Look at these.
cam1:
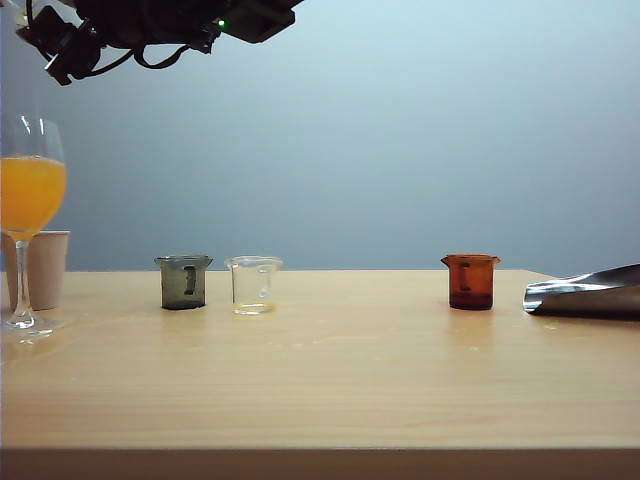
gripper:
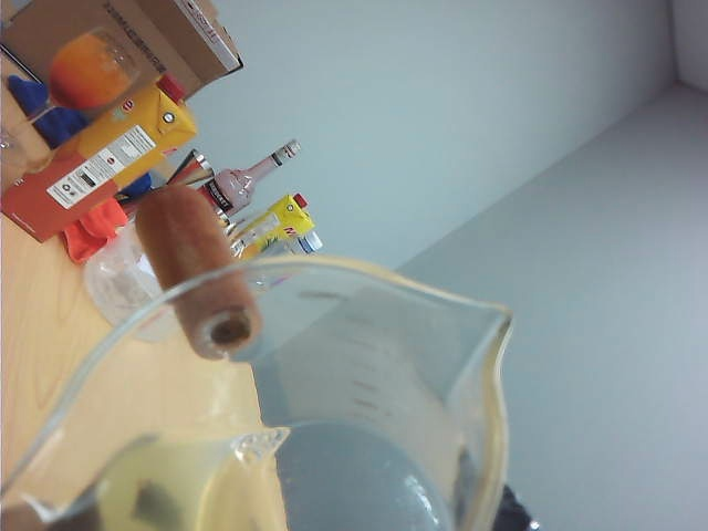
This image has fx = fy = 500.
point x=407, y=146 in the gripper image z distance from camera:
2.07 m.
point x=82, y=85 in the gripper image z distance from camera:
0.61 m.
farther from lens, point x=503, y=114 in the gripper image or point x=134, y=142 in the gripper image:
Point x=503, y=114 in the gripper image.
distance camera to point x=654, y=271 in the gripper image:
1.82 m.
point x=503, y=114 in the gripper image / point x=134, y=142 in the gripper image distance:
1.85 m.
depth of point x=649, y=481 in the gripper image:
1.41 m.
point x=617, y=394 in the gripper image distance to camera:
1.61 m.
